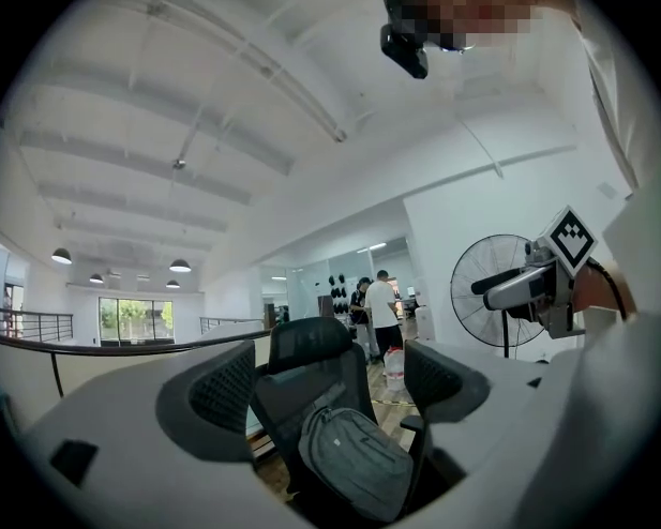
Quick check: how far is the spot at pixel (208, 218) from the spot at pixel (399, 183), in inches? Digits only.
183.8

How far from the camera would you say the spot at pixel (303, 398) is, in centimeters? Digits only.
47.6

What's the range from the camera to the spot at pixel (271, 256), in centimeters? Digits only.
300.6

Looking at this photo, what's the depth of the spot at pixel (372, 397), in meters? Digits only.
1.533

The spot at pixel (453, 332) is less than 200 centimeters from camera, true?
yes

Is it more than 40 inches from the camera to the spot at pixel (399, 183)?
yes

